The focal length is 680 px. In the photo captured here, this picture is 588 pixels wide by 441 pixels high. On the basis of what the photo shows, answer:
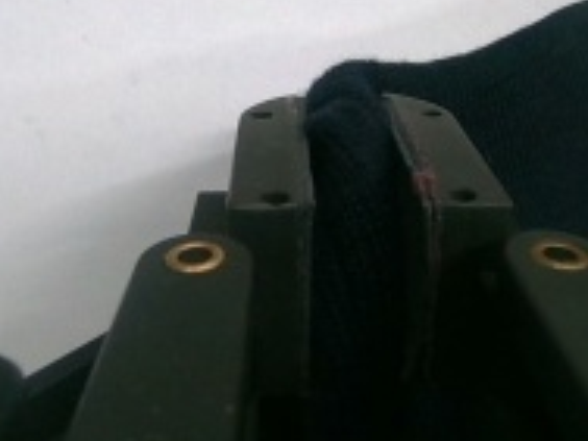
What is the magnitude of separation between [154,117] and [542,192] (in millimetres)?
75

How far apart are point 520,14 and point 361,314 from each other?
0.11m

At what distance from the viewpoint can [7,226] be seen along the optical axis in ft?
0.36

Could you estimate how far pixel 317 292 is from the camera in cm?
9.2

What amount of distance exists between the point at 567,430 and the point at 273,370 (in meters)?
0.04

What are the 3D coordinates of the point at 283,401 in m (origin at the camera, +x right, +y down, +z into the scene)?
(-0.001, 0.023, 0.086)

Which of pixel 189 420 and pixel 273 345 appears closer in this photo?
pixel 189 420

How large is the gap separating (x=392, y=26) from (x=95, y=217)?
0.08 m

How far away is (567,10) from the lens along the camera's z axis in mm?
159

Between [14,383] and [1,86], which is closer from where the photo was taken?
[14,383]

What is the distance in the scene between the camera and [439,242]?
8.4 cm

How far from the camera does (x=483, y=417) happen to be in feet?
0.27

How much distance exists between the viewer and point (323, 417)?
0.09 metres

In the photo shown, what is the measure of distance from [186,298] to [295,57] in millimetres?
85

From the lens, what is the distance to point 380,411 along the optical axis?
0.299 feet

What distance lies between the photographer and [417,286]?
0.288 feet

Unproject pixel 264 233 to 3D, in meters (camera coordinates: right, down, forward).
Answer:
(-0.004, 0.001, 0.082)

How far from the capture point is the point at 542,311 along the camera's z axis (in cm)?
6.8

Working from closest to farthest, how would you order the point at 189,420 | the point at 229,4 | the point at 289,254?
the point at 189,420 → the point at 289,254 → the point at 229,4

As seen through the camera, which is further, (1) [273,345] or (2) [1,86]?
(2) [1,86]

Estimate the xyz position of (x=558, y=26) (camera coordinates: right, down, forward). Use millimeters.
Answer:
(61, -45, 153)

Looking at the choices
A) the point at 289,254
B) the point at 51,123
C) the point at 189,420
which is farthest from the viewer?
the point at 51,123

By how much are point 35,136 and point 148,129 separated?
0.02 meters
